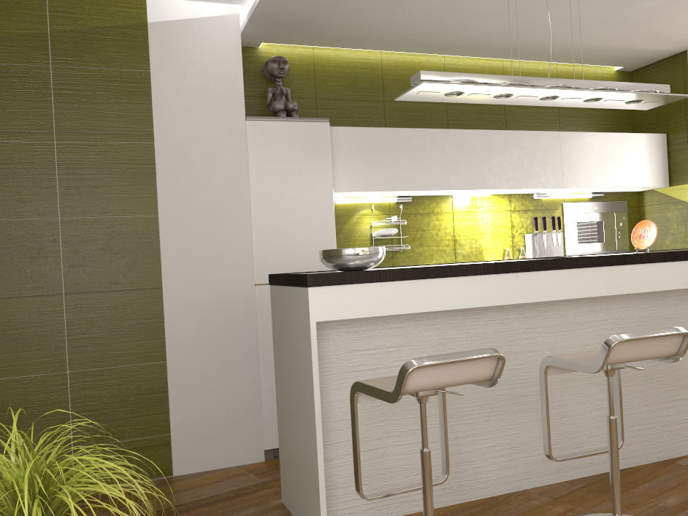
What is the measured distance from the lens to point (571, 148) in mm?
4905

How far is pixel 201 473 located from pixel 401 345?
1579 mm

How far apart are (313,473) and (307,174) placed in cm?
197

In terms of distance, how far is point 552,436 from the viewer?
128 inches

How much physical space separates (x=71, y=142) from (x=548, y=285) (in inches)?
103

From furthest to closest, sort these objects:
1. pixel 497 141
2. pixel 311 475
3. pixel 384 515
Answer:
pixel 497 141 > pixel 384 515 > pixel 311 475

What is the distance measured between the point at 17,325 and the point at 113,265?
22.6 inches

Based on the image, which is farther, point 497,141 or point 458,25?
point 497,141

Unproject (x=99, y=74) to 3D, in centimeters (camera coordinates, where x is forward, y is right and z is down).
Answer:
(363, -136, -102)

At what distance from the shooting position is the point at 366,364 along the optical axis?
2916 mm

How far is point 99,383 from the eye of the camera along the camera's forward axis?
141 inches

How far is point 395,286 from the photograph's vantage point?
2751 millimetres

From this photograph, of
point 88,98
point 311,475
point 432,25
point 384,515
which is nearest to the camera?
point 311,475

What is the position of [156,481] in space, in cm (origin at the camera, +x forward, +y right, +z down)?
(365, -106, 126)

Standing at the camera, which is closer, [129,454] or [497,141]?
[129,454]

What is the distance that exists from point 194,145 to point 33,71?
0.92 metres

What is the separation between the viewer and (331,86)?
4.61 metres

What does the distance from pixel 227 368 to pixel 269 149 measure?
1.34m

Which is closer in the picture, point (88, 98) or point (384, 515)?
point (384, 515)

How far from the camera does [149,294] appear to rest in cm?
369

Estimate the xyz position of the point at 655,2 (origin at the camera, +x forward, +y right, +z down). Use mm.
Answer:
(3998, 1928, -1579)

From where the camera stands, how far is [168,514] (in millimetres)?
3136

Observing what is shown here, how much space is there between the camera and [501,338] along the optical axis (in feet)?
10.4
